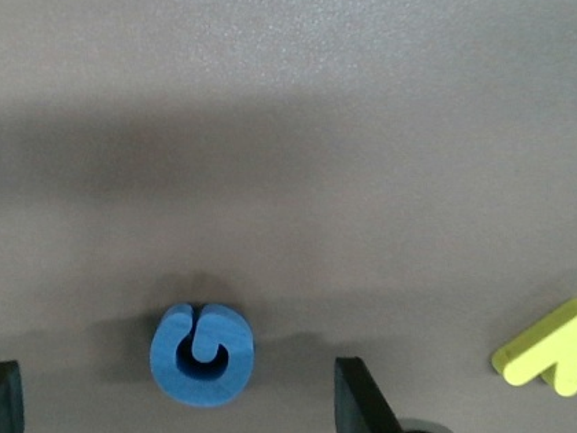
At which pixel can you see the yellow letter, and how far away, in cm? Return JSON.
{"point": [566, 347], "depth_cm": 15}

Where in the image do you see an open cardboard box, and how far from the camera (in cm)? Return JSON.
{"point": null, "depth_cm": null}

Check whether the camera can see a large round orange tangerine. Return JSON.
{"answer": false}

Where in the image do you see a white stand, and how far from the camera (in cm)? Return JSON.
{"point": null, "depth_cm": null}

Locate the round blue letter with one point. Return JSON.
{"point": [199, 356]}

